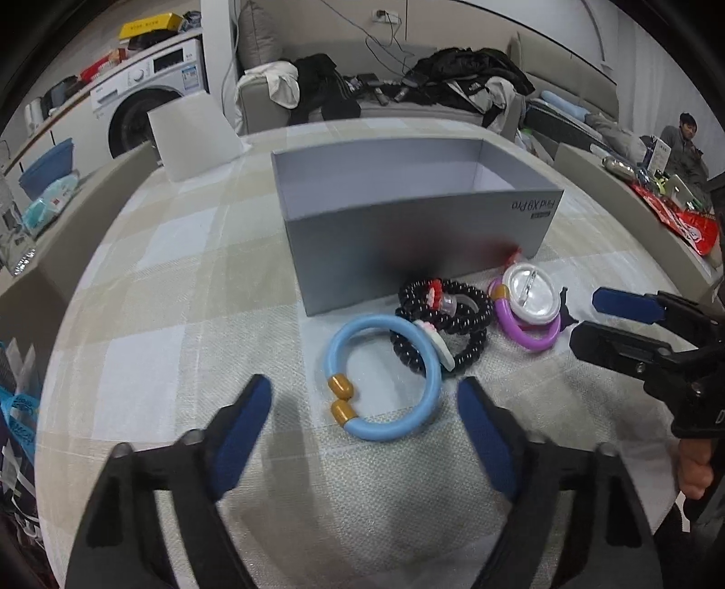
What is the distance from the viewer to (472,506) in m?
0.091

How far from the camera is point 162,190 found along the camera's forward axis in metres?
0.294

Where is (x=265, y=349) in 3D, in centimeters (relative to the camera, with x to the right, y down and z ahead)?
(-5.2, 2.1, 14.2)

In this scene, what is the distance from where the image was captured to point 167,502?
0.084 m

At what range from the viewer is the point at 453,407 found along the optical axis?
122 mm

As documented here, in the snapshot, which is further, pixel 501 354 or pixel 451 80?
pixel 451 80

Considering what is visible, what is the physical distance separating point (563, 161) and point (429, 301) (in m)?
0.465

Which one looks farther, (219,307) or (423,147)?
(423,147)

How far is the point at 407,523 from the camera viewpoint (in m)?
0.089

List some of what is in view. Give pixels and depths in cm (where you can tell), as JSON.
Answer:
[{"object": "black beaded bracelet", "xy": [455, 321]}, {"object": "beige-and-white checked cloth", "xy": [181, 254], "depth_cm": 19.6}, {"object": "light blue bangle", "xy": [385, 372]}]

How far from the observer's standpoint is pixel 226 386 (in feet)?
0.418

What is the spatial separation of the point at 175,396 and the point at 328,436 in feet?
0.284

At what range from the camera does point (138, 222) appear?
0.240 metres

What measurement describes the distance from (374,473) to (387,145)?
0.214 meters

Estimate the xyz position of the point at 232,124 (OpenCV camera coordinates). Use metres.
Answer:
(-0.577, -0.821, 0.940)

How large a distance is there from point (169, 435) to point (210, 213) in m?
0.211

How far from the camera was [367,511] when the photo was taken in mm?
92
